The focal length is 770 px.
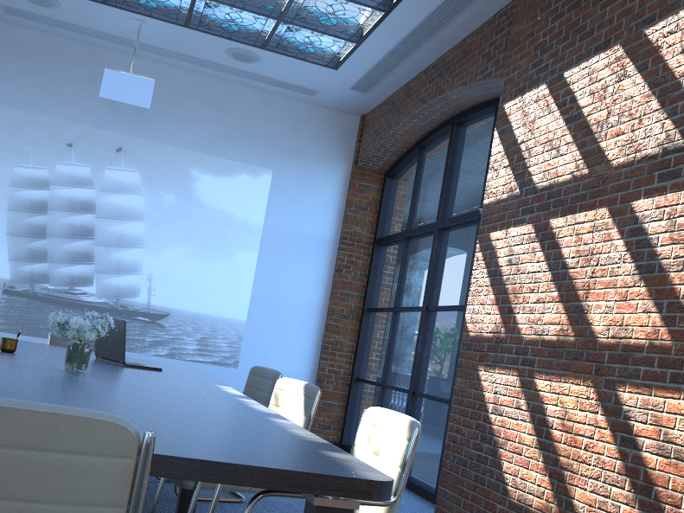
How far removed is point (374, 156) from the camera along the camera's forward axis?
8.98 metres

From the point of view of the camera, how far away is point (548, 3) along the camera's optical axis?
539 centimetres

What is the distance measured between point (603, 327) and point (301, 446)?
92.2 inches

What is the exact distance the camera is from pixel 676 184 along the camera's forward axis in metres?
3.73

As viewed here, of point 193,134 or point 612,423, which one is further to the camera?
point 193,134

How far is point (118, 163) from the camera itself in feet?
28.1

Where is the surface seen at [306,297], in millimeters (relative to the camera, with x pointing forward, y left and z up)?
(9071, 420, -483)

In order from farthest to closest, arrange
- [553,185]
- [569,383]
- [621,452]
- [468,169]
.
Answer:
[468,169] > [553,185] > [569,383] > [621,452]

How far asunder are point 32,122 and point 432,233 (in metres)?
4.44

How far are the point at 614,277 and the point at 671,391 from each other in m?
0.77

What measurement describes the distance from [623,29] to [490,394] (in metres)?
2.34

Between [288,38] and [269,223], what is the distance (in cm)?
229

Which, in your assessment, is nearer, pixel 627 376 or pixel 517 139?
pixel 627 376

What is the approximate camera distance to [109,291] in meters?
8.42

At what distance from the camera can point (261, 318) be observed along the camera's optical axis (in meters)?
8.90

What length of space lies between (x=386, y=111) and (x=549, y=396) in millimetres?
4885

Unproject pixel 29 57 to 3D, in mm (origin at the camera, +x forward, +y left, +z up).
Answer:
(8376, 3346, 2125)

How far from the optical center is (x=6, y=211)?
8177mm

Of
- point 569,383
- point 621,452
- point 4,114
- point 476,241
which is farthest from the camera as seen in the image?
point 4,114

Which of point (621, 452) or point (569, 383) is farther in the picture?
point (569, 383)

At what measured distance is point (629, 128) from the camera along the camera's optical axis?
13.8ft

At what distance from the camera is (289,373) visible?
29.3ft

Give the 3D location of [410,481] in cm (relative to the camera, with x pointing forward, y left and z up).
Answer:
(686, -62, -205)
